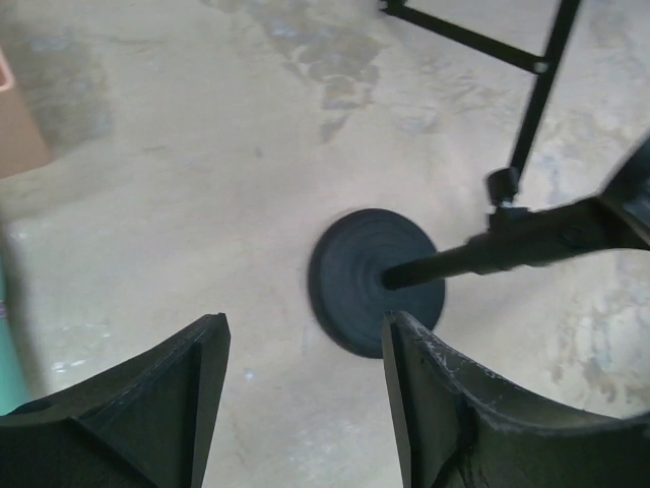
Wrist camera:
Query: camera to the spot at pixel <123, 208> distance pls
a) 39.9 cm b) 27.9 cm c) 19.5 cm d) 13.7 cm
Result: b) 27.9 cm
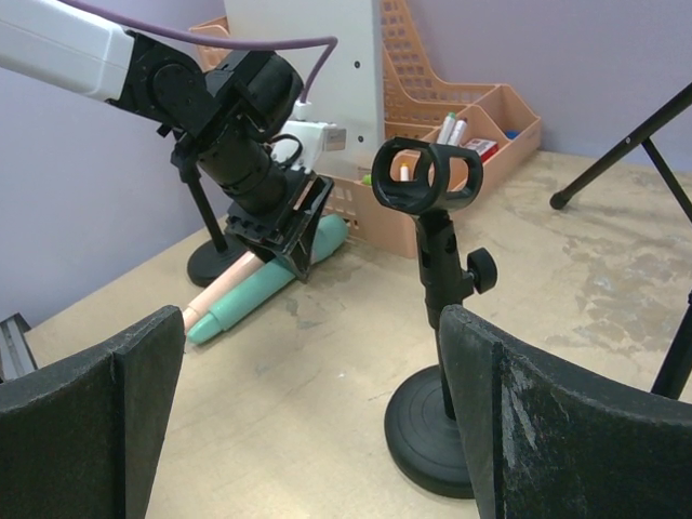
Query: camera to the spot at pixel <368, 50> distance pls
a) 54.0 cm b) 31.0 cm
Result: a) 54.0 cm
